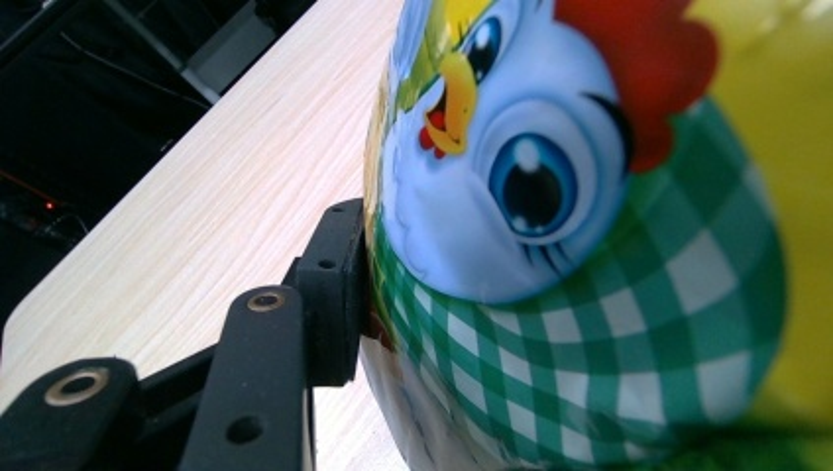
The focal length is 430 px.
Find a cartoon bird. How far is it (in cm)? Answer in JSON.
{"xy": [576, 250], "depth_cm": 5.2}
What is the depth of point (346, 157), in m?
0.289
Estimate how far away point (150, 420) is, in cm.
6.3
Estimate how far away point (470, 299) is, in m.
0.065
